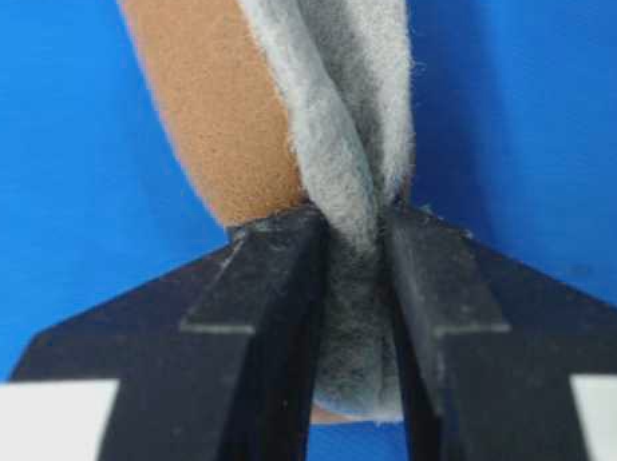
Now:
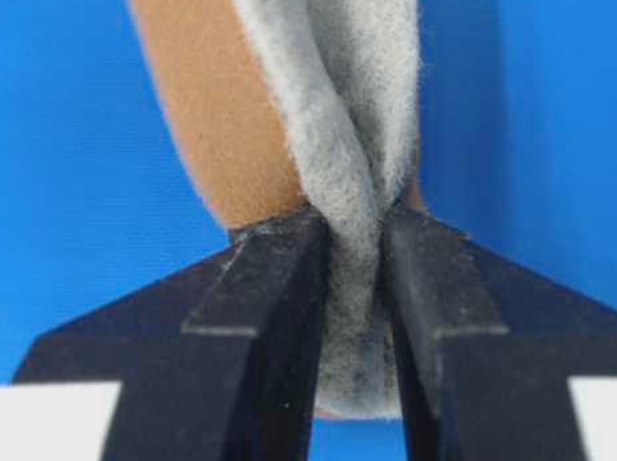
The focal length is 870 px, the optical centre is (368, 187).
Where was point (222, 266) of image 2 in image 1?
on the gripper
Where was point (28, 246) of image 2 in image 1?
out of view
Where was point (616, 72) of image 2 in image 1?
[91, 79]
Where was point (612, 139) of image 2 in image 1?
[93, 146]
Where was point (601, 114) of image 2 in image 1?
[79, 123]
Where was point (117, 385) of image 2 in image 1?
on the gripper
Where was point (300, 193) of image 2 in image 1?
moved
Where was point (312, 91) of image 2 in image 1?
moved
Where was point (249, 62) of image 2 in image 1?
moved
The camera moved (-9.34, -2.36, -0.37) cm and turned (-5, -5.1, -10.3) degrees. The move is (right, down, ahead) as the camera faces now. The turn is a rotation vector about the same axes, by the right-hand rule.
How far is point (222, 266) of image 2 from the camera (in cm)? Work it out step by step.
In image 1: it moves with the camera, so can't triangulate
Estimated depth ≈ 10.8 cm
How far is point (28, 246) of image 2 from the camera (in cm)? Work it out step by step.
In image 1: out of view, so can't triangulate
Estimated depth ≈ 18.9 cm
